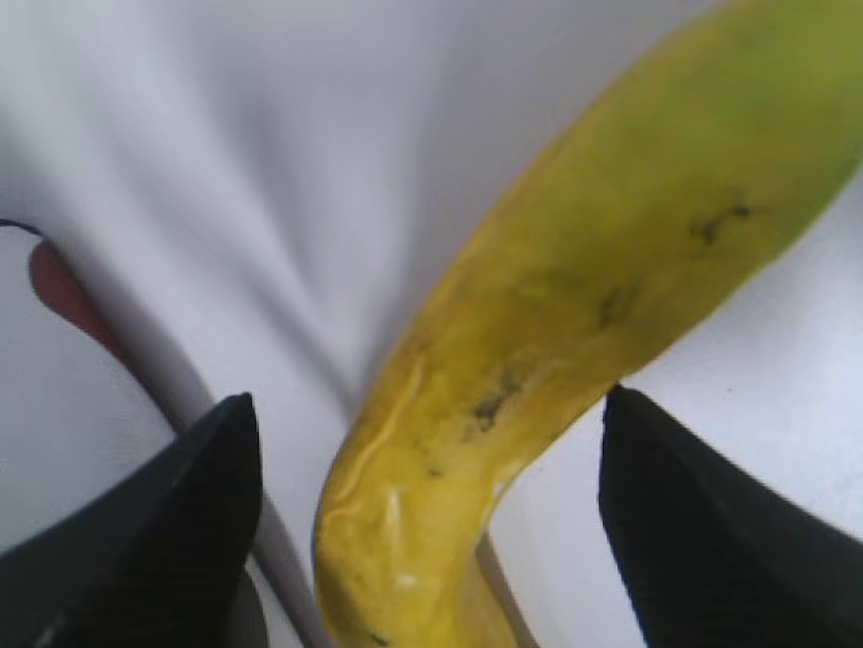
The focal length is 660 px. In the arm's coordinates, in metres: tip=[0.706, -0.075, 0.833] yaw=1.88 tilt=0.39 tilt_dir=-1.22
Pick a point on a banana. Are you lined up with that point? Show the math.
Banana: at (711, 154)
Spot straight below the gripper: (428, 438)
Gap right in the image ≈ 0.039 m
Gap up in the image ≈ 0.055 m
Image right, in the arm's axes = (cos(yaw), sin(yaw)) = (cos(1.88), sin(1.88)) = (-0.304, 0.953)
Image up, in the arm's axes = (-sin(yaw), cos(yaw)) = (-0.953, -0.304)
Move = gap right × image right + gap up × image up = 0.039 × (-0.304, 0.953) + 0.055 × (-0.953, -0.304) = (-0.064, 0.020) m
Target = tip + move = (0.706, -0.075) + (-0.064, 0.020) = (0.642, -0.055) m
Length of the move = √((-0.064)² + 0.020²) = 0.067 m
Lined up (within 0.02 m)? 0.067 ≥ 0.02, so no
